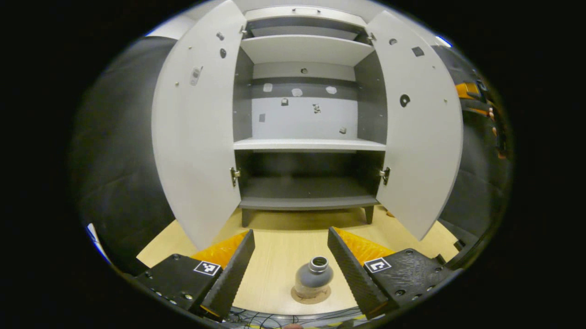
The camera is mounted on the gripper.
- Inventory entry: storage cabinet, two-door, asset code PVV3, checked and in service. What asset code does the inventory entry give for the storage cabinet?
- The asset code given for the storage cabinet is PVV3.
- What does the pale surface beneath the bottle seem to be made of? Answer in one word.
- Wood
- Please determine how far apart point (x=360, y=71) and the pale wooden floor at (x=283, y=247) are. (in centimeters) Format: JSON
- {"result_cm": 81.4}
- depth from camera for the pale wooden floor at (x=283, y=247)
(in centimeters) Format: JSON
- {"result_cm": 36.9}
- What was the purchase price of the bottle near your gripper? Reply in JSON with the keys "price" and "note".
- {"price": null, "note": "The photo can't show what the bottle cost."}
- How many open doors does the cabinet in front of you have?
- The cabinet has two open doors.
